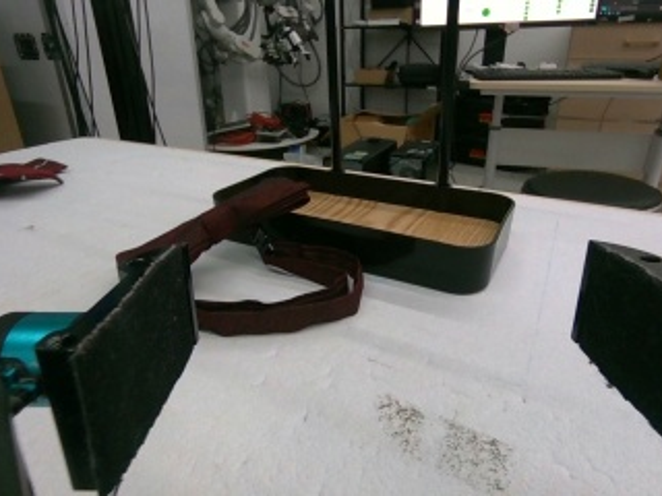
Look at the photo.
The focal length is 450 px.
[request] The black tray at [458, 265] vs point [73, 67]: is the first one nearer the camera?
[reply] Yes.
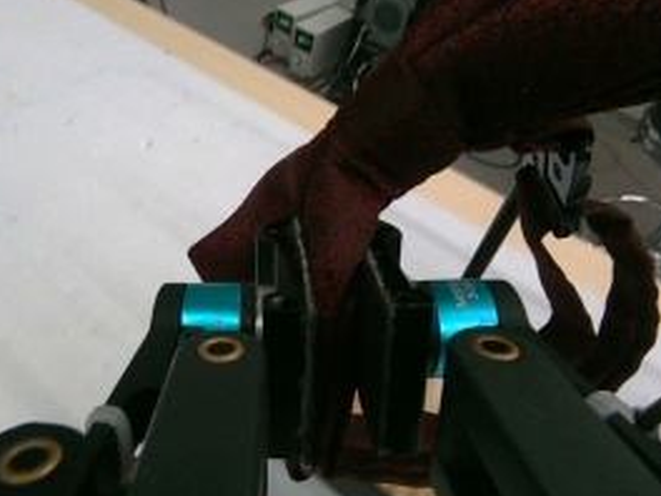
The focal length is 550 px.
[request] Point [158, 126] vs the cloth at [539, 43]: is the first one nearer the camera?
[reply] No.
